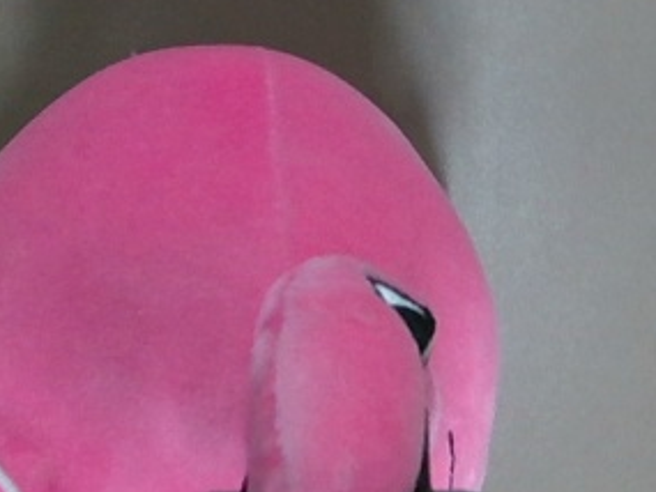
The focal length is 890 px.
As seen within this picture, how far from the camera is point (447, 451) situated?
0.18 metres

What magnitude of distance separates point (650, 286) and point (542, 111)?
0.07 meters

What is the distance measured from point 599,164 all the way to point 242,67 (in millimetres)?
142

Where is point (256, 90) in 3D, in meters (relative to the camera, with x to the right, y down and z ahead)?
(-0.015, -0.034, 0.192)

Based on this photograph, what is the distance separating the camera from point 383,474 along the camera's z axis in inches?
4.93

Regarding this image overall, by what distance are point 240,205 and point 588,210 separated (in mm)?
151

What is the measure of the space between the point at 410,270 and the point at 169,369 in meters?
0.05

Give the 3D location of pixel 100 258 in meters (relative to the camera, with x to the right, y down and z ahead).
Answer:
(-0.046, 0.002, 0.186)

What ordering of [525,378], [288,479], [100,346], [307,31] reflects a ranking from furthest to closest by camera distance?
[525,378] → [307,31] → [100,346] → [288,479]

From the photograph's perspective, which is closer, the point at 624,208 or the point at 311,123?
the point at 311,123

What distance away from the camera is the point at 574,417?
31.1cm

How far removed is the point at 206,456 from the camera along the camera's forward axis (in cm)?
17.2

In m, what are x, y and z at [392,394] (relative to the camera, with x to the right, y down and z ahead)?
(0.010, 0.022, 0.136)

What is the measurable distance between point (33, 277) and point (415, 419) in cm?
9.2

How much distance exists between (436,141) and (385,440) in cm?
17.0

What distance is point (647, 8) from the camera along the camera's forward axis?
27.2 centimetres

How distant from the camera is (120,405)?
0.584 ft

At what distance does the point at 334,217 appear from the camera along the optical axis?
0.18 m

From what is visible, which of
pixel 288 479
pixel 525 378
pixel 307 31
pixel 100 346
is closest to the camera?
pixel 288 479

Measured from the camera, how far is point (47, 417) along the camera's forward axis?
0.601 ft

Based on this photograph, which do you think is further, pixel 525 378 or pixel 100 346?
pixel 525 378

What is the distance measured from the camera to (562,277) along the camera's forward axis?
0.30 meters

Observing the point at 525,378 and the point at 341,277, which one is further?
the point at 525,378
